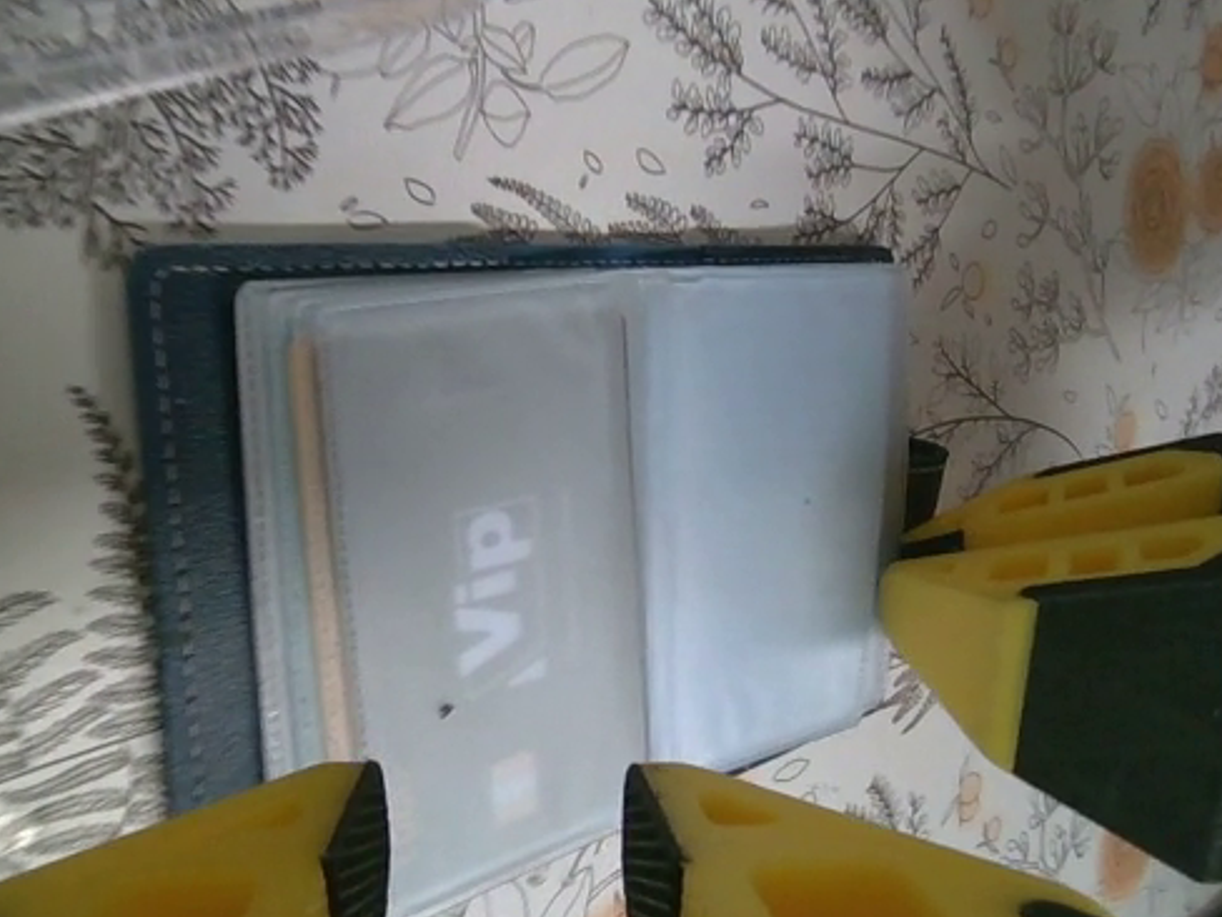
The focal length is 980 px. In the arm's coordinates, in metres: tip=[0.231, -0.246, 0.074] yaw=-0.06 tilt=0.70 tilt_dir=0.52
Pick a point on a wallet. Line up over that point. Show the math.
Wallet: at (519, 522)
Spot straight below the gripper: (292, 674)
Gap right in the image ≈ 0.038 m
Gap up in the image ≈ 0.017 m
Image right, in the arm's axes = (cos(yaw), sin(yaw)) = (cos(-0.06), sin(-0.06)) = (0.998, -0.060)
Image up, in the arm's axes = (-sin(yaw), cos(yaw)) = (0.060, 0.998)
Move = gap right × image right + gap up × image up = 0.038 × (0.998, -0.060) + 0.017 × (0.060, 0.998) = (0.039, 0.015) m
New position = tip + move = (0.231, -0.246) + (0.039, 0.015) = (0.270, -0.231) m
Length of the move = √(0.039² + 0.015²) = 0.042 m
Lined up to begin with (within 0.02 m)? 0.042 ≥ 0.02, so no
